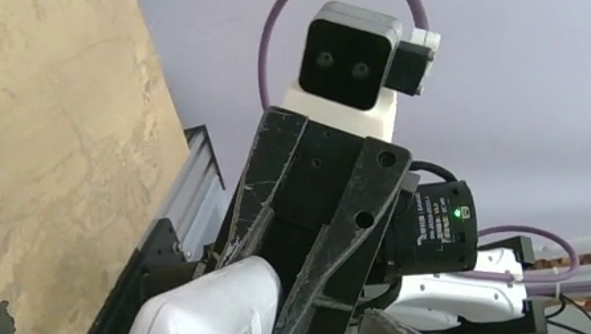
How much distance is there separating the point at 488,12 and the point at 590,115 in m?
0.189

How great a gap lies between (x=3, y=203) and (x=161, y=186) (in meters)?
0.259

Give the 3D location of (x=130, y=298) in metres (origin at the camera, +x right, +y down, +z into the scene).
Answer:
(-0.151, 0.120, 0.496)

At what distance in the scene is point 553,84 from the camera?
0.724m

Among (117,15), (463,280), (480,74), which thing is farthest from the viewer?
(480,74)

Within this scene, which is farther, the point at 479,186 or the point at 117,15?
the point at 479,186

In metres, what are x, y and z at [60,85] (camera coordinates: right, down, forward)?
(-0.195, -0.068, 0.458)

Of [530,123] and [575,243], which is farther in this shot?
[575,243]

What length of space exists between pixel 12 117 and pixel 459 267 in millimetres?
316

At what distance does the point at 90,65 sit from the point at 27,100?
11.2cm

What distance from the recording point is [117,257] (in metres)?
0.498

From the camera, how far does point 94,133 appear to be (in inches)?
19.63

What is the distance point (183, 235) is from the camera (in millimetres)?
652

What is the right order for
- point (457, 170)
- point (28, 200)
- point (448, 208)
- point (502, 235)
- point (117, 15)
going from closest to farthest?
point (448, 208), point (28, 200), point (117, 15), point (457, 170), point (502, 235)

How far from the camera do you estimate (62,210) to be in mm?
428

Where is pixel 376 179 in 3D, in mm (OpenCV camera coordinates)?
(35, 6, 262)

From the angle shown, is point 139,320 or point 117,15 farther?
point 117,15

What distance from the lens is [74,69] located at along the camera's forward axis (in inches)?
19.07

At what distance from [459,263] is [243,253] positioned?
0.166 m

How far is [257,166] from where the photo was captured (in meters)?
0.261

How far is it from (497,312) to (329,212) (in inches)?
12.39

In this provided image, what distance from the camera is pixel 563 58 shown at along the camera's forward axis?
2.316 feet

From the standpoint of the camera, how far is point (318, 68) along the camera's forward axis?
29.2cm
